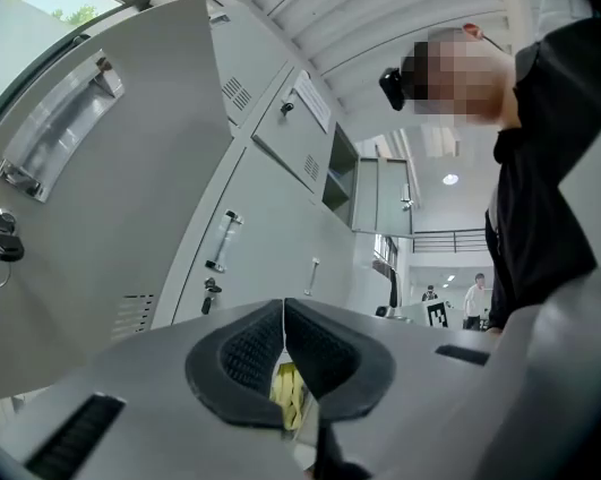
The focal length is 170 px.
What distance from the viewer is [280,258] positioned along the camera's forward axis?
1.317 feet

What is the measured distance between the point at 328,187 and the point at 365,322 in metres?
0.749

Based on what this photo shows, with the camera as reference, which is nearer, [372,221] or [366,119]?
[372,221]

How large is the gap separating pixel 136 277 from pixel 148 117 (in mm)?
185

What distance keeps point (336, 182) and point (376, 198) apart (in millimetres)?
201

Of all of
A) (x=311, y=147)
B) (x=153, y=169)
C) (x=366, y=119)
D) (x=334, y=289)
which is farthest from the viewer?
(x=366, y=119)

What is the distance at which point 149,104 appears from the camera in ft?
0.312

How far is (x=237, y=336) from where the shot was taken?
7.1 cm

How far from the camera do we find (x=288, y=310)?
0.349 feet

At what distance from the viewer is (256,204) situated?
0.347 meters

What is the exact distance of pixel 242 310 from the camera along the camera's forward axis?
96 mm

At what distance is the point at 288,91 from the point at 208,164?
14.62 inches

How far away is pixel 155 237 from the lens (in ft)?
0.577

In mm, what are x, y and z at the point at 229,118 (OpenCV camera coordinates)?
(-147, -254, 285)

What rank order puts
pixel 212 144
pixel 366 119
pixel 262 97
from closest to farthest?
pixel 212 144 < pixel 262 97 < pixel 366 119

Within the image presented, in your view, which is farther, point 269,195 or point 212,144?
point 269,195

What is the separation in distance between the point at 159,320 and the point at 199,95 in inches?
13.27

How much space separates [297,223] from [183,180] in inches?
11.57

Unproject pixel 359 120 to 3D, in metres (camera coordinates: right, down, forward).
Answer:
(0.634, -1.210, 1.479)

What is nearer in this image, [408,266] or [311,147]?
[311,147]

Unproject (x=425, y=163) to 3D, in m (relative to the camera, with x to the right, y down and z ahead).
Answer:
(3.607, -2.075, 4.057)

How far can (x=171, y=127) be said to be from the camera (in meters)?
0.137

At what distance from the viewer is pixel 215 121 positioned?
217 mm
